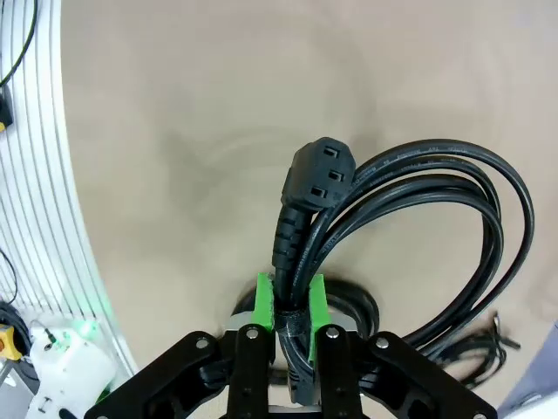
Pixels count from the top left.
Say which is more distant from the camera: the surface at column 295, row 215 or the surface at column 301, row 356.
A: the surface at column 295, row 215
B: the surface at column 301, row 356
B

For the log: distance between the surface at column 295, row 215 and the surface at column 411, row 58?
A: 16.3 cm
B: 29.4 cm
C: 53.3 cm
A

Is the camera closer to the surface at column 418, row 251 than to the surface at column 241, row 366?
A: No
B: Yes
A

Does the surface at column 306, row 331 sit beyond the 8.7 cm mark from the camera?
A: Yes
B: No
A

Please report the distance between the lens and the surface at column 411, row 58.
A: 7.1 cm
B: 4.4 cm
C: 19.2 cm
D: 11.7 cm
C

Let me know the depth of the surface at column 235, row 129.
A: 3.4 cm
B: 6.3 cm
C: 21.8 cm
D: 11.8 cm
C

